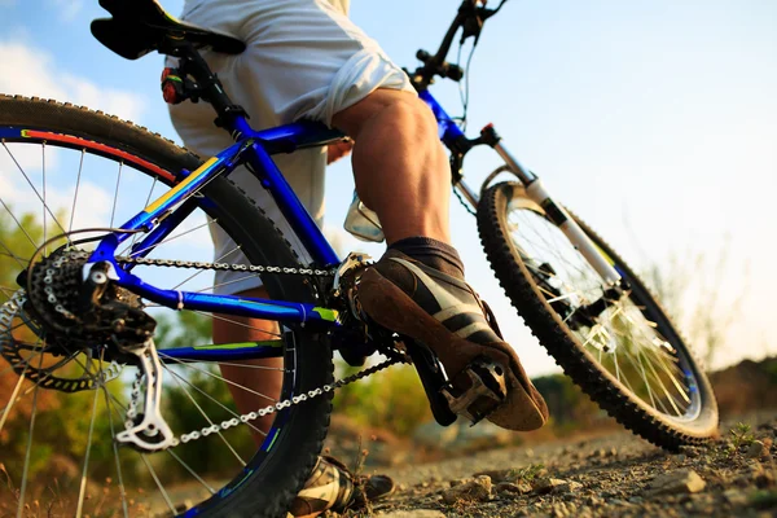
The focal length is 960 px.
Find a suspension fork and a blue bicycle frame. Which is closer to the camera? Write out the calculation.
Suspension fork: at (548, 209), depth ≈ 209.0 cm
Blue bicycle frame: at (289, 207), depth ≈ 153.6 cm
Comparison: 153.6 < 209.0
Closer: blue bicycle frame
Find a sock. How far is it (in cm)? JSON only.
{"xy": [431, 254], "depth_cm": 137.8}
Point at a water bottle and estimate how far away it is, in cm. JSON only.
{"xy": [363, 222], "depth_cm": 171.4}
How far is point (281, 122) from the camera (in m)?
1.605
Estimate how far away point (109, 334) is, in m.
1.219
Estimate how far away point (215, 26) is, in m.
1.622
